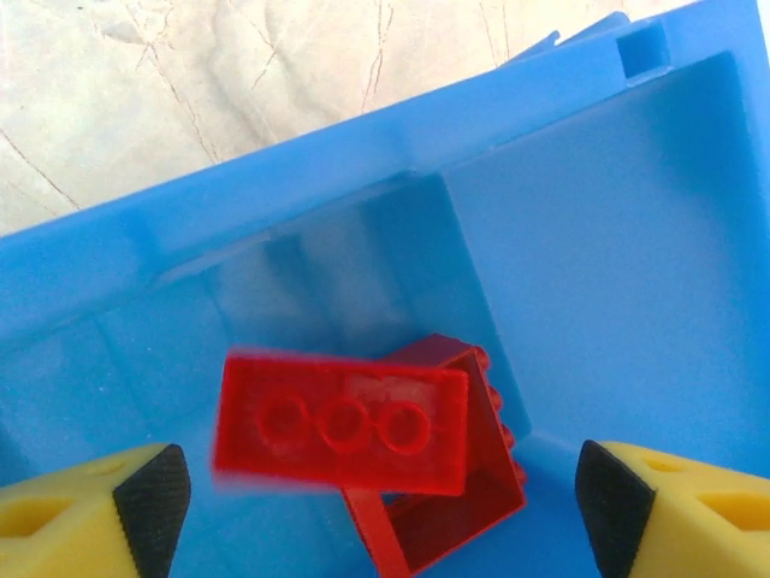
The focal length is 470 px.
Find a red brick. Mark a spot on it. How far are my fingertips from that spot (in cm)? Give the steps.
Where the fingertips would meet: at (382, 469), depth ≈ 9.3 cm
Red brick: at (342, 422), depth ≈ 12.0 cm
Forward = object depth - fingertip depth = 12.0 - 9.3 = 2.7 cm
Right of the fingertips ≈ -1.0 cm
Down from the fingertips ≈ -0.2 cm
Straight-line distance = √(forward² + right² + down²) = √(2.7² + (-1.0)² + (-0.2)²) = 2.9 cm
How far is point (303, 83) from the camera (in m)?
0.170
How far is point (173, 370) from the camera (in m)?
0.154
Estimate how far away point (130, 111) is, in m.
0.148
